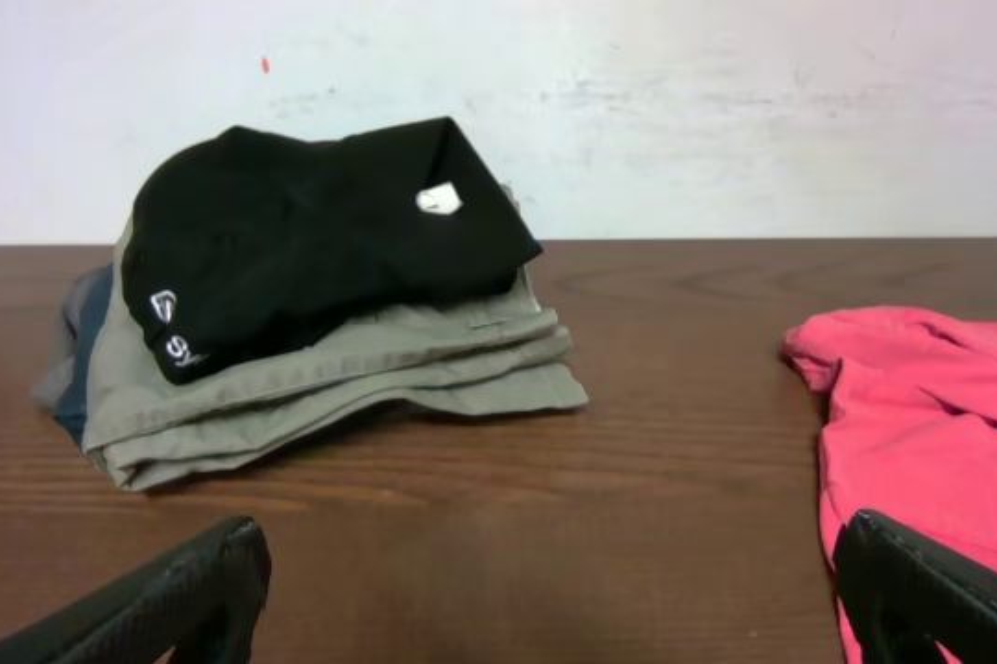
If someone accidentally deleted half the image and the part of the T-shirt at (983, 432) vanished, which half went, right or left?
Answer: right
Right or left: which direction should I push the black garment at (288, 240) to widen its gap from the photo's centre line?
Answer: left
